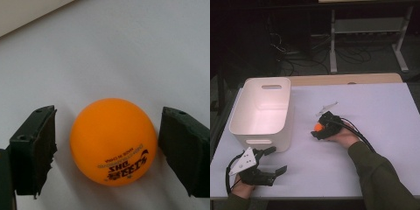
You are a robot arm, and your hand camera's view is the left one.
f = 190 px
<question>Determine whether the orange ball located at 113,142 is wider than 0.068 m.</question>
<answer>nope</answer>
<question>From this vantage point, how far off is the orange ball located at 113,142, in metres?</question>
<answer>0.073 m</answer>
